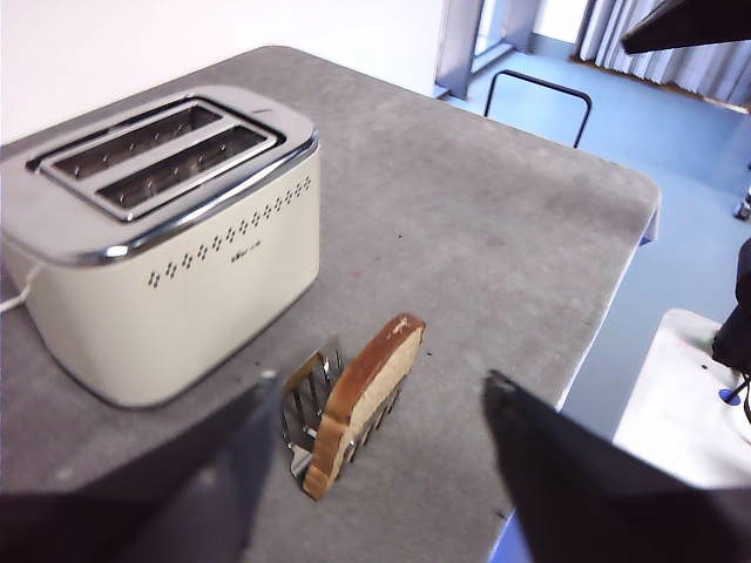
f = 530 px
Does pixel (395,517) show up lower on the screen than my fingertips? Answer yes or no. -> Yes.
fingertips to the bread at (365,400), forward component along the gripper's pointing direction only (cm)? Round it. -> Approximately 18 cm.
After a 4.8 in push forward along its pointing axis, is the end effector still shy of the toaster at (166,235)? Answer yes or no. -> Yes
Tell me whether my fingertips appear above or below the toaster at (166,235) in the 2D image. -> The fingertips appear below the toaster at (166,235) in the 2D image.
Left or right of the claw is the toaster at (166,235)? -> Left!
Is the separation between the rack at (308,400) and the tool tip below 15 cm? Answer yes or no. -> No
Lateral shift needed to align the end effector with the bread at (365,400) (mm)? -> Something like 12 mm to the left.
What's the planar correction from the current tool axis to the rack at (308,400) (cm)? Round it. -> It's 7 cm to the left and 19 cm down.
